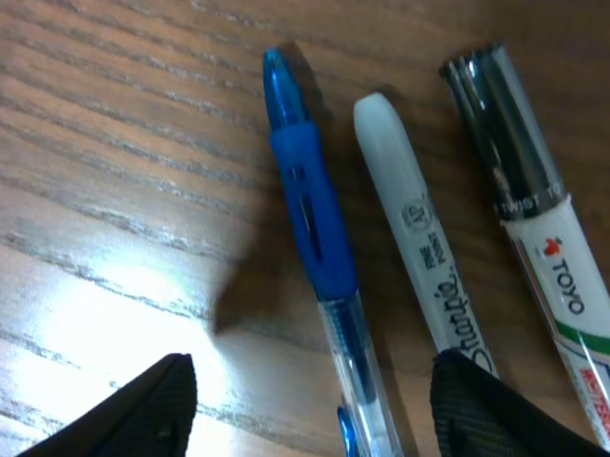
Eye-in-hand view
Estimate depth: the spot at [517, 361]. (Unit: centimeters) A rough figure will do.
11 centimeters or so.
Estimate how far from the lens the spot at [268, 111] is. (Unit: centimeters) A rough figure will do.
10 centimeters or so.
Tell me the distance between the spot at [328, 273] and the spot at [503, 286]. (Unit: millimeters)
About 49 millimeters.
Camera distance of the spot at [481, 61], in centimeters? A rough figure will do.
It's roughly 9 centimeters from the lens.
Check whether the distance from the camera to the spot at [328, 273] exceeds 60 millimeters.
yes
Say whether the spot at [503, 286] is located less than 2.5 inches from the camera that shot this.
no
